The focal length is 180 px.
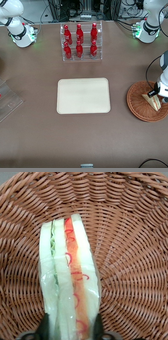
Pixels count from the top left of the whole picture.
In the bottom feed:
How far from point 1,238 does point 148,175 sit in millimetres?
178

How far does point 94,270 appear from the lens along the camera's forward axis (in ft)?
0.519

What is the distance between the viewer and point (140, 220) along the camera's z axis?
23.7 cm

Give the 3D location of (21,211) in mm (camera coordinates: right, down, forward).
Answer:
(-72, -52, 214)

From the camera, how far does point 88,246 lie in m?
0.169

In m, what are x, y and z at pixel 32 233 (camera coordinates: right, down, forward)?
(-0.067, -0.029, 0.237)

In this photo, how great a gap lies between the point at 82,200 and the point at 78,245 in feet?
0.283

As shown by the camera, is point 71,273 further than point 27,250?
No

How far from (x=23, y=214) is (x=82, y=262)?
0.106 m

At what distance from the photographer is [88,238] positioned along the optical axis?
0.778ft

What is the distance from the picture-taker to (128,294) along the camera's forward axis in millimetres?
239

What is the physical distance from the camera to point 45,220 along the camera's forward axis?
23.7cm

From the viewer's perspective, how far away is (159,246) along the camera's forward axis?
240 millimetres

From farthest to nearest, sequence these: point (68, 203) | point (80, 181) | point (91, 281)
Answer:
1. point (68, 203)
2. point (80, 181)
3. point (91, 281)

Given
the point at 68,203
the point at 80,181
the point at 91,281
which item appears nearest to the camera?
the point at 91,281

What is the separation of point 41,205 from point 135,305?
17.6 centimetres

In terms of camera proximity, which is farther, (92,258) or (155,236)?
(155,236)

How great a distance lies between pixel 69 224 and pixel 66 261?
44 millimetres

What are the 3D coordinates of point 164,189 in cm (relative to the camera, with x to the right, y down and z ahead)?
(8.3, -6.9, 19.0)

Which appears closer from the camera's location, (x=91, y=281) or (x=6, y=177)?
(x=91, y=281)

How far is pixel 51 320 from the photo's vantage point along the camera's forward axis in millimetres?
142

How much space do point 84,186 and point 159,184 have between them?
8.2 cm

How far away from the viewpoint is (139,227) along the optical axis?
23.7 centimetres
